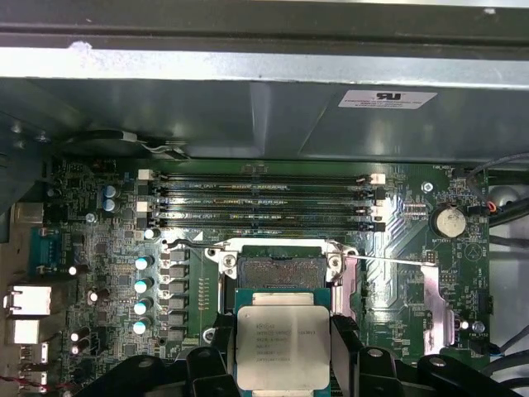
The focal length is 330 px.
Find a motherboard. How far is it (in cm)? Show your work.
Position in the image: (129, 229)
Opposite edges: (31, 276), (487, 252)
Apparent size = √((487 - 31)² + (276 - 252)²) = 457 px
Actual size ≈ 30.7 cm
Distance from the camera = focal length · actual size / apparent size = 330 · 30.7 / 457 = 22.2 cm
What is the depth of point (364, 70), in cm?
7.6
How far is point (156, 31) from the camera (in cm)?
7.4
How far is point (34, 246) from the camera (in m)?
0.21
